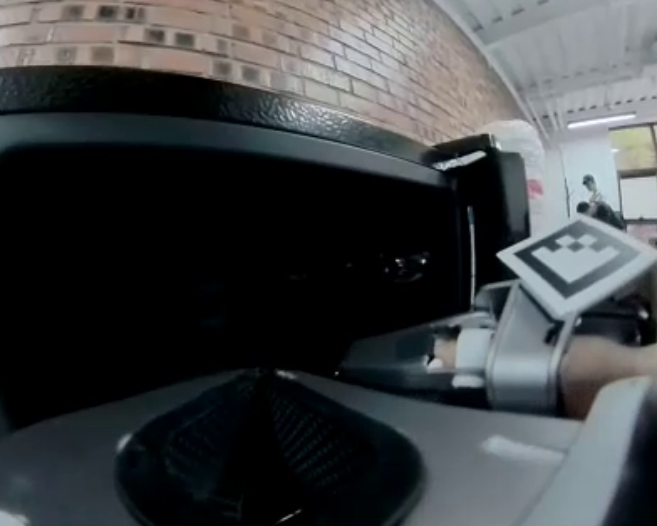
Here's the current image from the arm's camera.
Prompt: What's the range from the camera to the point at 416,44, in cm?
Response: 92.4

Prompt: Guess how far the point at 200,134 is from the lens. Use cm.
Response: 7.3

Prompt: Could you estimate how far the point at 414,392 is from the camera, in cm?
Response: 12.6

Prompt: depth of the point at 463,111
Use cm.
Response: 120.9

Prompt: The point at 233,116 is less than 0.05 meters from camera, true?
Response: no

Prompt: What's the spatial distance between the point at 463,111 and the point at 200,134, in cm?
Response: 156.0

